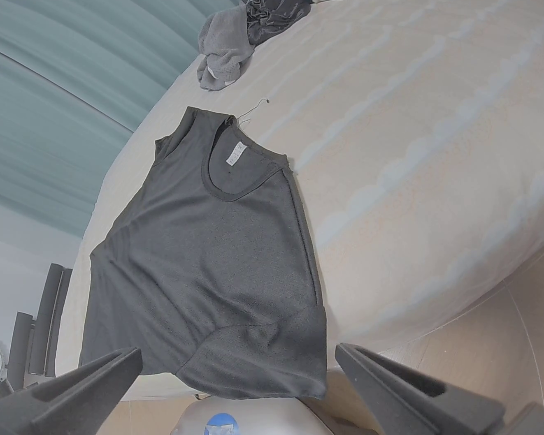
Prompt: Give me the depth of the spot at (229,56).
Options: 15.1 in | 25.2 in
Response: 15.1 in

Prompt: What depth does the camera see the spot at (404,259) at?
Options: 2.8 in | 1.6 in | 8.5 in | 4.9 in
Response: 4.9 in

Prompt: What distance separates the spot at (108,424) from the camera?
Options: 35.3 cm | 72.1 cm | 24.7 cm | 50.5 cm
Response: 72.1 cm

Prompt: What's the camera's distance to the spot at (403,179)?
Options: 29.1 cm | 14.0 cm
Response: 14.0 cm

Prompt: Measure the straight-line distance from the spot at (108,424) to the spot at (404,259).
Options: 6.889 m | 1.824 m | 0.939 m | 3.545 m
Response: 1.824 m

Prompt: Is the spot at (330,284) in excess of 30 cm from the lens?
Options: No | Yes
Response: No

